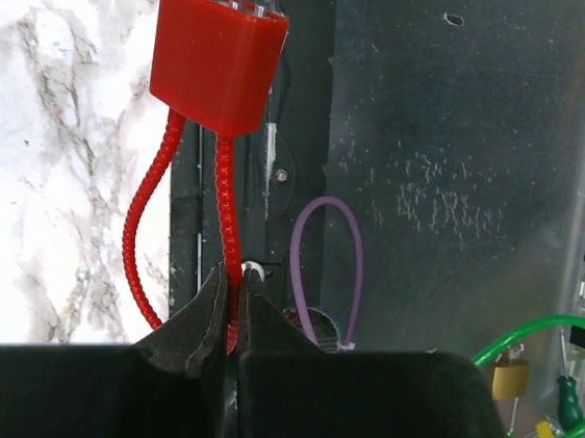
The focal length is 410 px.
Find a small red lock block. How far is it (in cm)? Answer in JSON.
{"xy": [218, 43], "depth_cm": 9.6}
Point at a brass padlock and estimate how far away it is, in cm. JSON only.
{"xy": [512, 372], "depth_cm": 51.0}
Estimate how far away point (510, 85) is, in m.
0.450
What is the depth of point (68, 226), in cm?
34.5
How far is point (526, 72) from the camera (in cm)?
45.3
